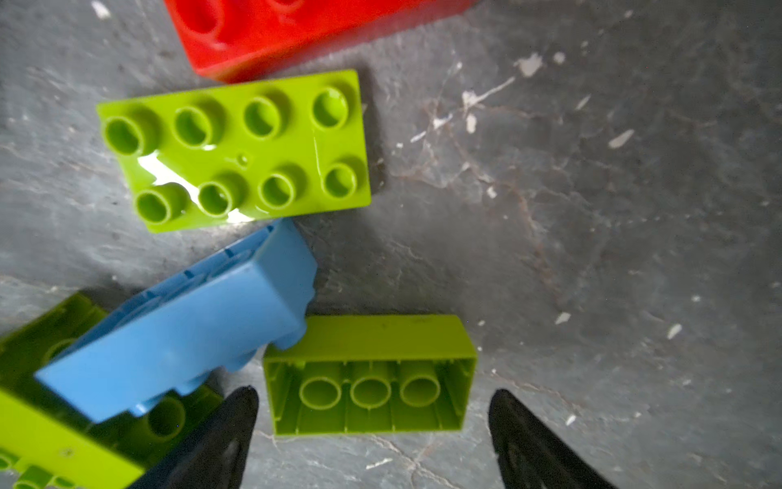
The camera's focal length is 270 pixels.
The sideways correction needed to align the end effector with the blue lego is 3.9 centimetres to the left.
The distance from the fingertips to the lime green brick seen at (x=237, y=153) is 8.4 centimetres.
The depth of the blue lego is 6.3 centimetres.
Seen from the hand camera, aiming at the blue lego calls for a shift up.
